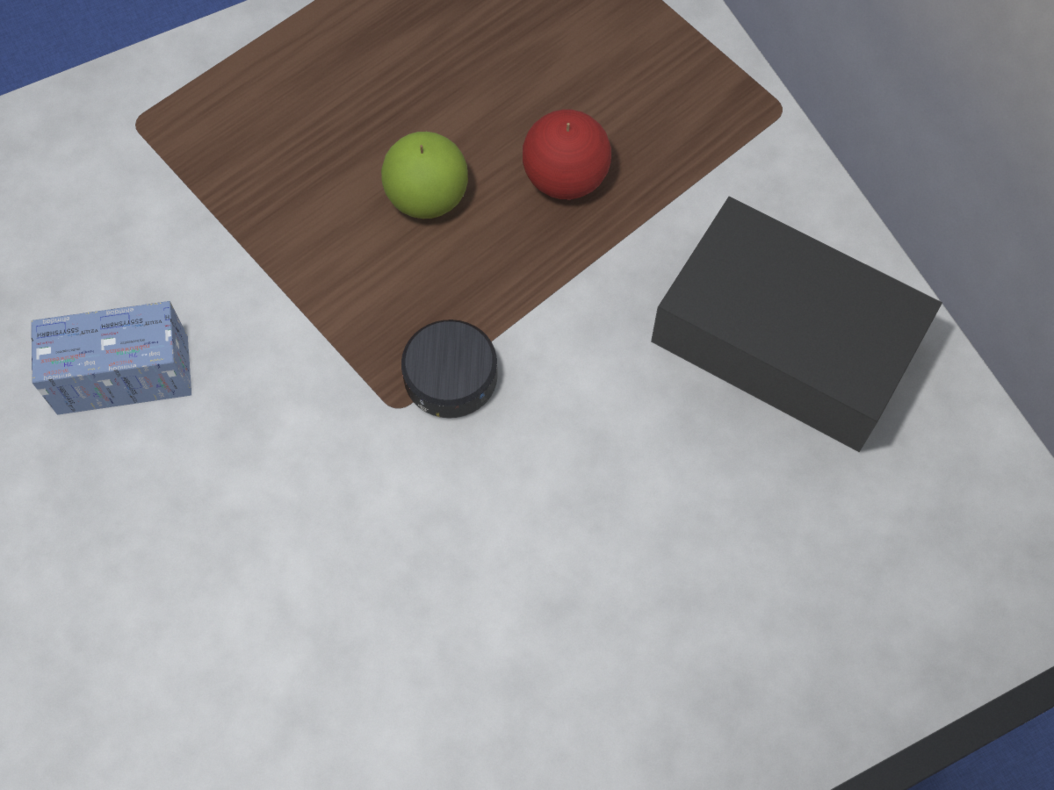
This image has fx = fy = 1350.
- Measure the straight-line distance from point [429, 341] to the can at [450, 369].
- 0.03 m
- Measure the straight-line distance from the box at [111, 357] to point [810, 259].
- 0.61 m
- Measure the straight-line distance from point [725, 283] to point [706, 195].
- 0.15 m
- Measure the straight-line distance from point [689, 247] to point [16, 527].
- 0.66 m
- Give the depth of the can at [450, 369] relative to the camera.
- 1.19 m
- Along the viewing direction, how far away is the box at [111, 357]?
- 1.16 m
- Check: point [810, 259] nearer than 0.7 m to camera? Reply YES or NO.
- NO
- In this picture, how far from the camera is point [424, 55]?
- 1.38 m
